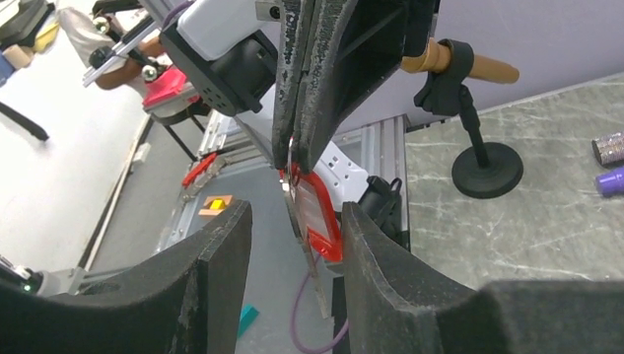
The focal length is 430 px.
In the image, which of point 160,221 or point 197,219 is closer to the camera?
point 197,219

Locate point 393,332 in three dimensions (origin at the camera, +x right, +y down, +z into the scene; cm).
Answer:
(1.0, 1.9, 5.5)

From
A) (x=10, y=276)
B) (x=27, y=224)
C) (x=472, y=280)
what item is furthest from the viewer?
(x=27, y=224)

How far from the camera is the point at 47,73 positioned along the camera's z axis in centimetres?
263.3

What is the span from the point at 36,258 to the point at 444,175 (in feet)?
7.729

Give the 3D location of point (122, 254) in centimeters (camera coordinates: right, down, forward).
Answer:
(-104.9, 42.9, 238.2)

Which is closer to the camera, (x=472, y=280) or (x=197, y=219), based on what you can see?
(x=472, y=280)

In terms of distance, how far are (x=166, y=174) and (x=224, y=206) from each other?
1.953 metres

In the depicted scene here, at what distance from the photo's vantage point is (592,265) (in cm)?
54.5

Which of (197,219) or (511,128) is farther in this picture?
(197,219)

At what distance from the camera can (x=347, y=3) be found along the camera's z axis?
0.126 metres

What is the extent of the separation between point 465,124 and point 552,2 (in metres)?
0.256

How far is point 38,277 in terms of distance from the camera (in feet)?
3.143

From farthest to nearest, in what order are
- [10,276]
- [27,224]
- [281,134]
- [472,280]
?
1. [27,224]
2. [10,276]
3. [472,280]
4. [281,134]

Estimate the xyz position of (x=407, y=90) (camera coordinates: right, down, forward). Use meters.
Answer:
(0.190, -0.173, 0.842)

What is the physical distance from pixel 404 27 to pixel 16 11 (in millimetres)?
3260

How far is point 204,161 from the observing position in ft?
3.654

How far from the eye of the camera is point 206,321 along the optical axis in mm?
88

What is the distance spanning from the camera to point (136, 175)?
2.929 meters

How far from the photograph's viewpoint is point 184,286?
0.078 meters

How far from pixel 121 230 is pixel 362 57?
8.796 ft

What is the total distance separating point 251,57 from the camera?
484 mm

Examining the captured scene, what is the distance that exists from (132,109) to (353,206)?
3372 millimetres
